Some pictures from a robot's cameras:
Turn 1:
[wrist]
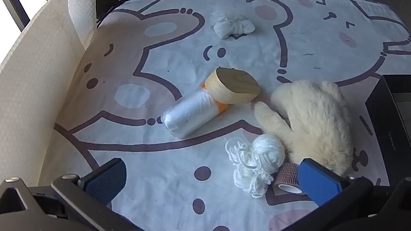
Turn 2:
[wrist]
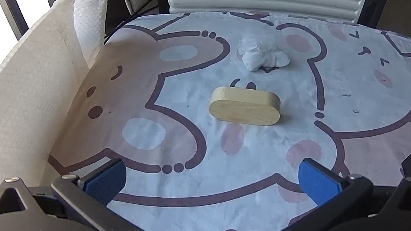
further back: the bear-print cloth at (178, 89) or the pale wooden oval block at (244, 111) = The bear-print cloth
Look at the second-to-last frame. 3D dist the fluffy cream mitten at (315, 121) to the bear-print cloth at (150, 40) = 34.4 cm
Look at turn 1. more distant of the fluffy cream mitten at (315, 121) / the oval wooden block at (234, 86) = The oval wooden block
